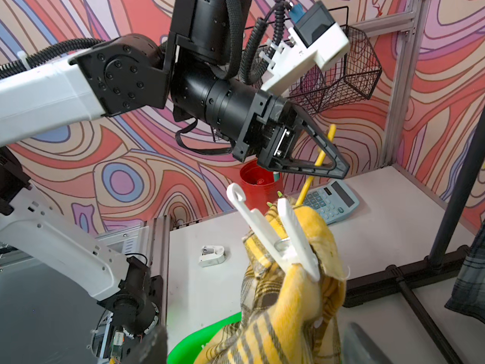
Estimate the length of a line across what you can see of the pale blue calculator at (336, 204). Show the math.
Real size ≈ 11.9 cm
Edge pixels: (318, 187), (348, 216)
Apparent size = sqrt((348 - 318)^2 + (216 - 187)^2) = 42 px
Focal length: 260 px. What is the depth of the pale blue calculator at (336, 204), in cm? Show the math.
Distance from the camera = focal length * real size / apparent size = 260 * 11.9 / 42 = 73.7 cm
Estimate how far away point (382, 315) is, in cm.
48.9
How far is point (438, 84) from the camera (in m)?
0.642
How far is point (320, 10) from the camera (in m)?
0.237
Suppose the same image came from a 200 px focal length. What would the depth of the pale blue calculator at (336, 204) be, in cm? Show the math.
Distance from the camera = focal length * real size / apparent size = 200 * 11.9 / 42 = 56.7 cm
